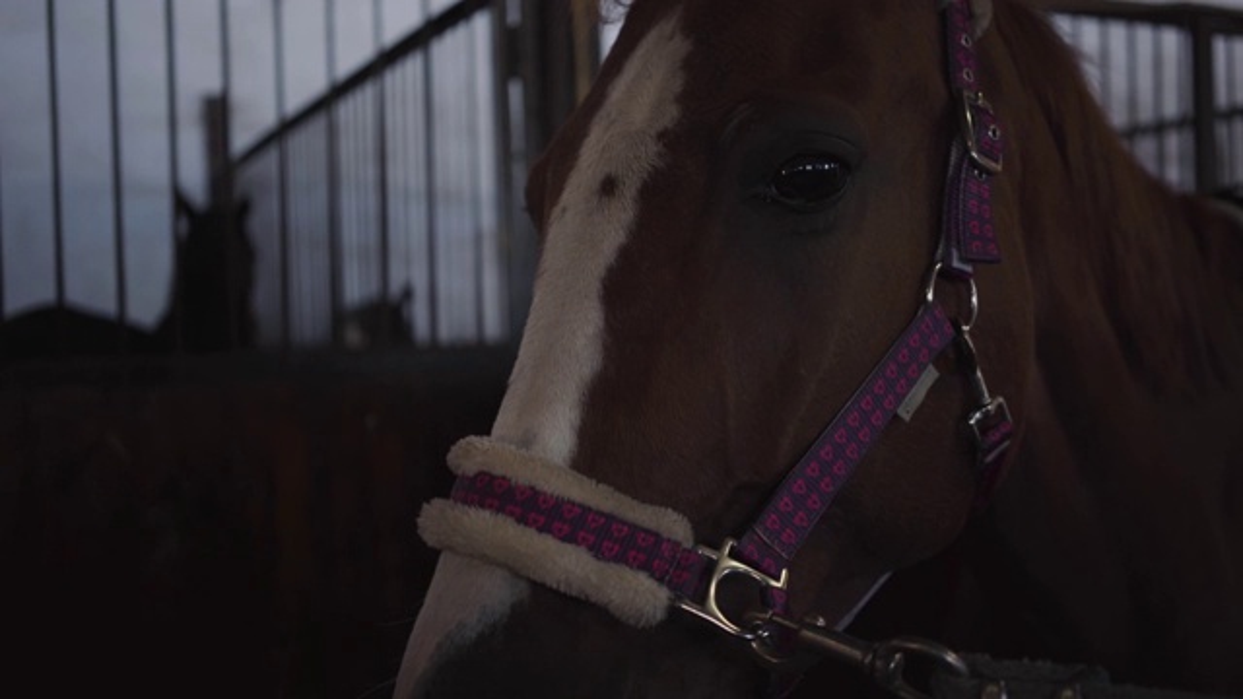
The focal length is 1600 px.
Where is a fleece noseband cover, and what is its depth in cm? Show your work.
Position in the image: (546, 548)
Edges: (455, 490), (671, 593)
Apparent span = sqrt((671 - 455)**2 + (593 - 490)**2) = 239 px
Physical span ~ 12.6 cm
Distance from the camera = focal length * physical span / apparent span = 1600 * 12.6 / 239 = 84.4 cm
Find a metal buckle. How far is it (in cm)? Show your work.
Position in the image: (715, 581)
Edges: (717, 628), (737, 542)
Apparent span = sqrt((737 - 717)**2 + (628 - 542)**2) = 88 px
Physical span ~ 4.7 cm
Distance from the camera = focal length * physical span / apparent span = 1600 * 4.7 / 88 = 85.5 cm
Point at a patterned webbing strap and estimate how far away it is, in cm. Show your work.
Position in the image: (843, 445)
Edges: (752, 564), (942, 311)
Apparent span = sqrt((942 - 752)**2 + (564 - 311)**2) = 316 px
Physical span ~ 18.0 cm
Distance from the camera = focal length * physical span / apparent span = 1600 * 18.0 / 316 = 91.1 cm
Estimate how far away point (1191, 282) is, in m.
1.162
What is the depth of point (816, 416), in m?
0.916
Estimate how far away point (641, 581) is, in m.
0.842
